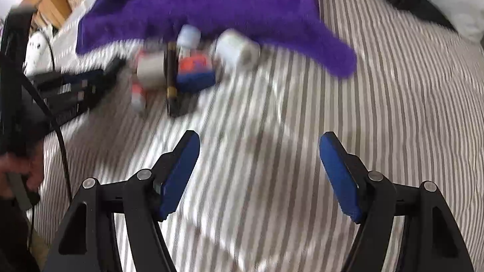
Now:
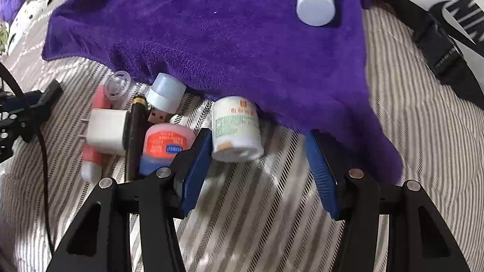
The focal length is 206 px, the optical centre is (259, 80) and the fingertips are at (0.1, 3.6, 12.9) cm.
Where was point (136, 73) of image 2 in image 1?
[165, 34]
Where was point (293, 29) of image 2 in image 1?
out of view
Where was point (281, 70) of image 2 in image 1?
[261, 12]
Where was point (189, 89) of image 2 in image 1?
[203, 35]
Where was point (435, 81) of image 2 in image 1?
[392, 9]
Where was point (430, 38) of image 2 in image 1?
out of view
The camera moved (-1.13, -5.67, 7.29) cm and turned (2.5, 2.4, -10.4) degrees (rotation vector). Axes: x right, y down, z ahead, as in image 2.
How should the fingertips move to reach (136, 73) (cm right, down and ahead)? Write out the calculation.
In image 1: (165, 34)
Lens distortion: too large to triangulate
Estimated depth ~ 13.9 cm
Right of the camera ~ -9.6 cm
Down from the camera ~ -0.5 cm
From the fingertips = (right, down, depth) - fingertips = (-9.6, -0.5, 13.9) - (0.1, 3.6, 12.9) = (-9.7, -4.1, 1.0) cm
Between the fingers? no
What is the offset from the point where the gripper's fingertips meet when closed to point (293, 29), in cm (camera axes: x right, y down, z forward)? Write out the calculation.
In image 1: out of view, so can't triangulate
Estimated depth ~ 18.6 cm
Right of the camera ~ 3.2 cm
Down from the camera ~ -4.8 cm
From the fingertips = (right, down, depth) - fingertips = (3.2, -4.8, 18.6) - (0.1, 3.6, 12.9) = (3.1, -8.4, 5.7) cm
Between the fingers? no
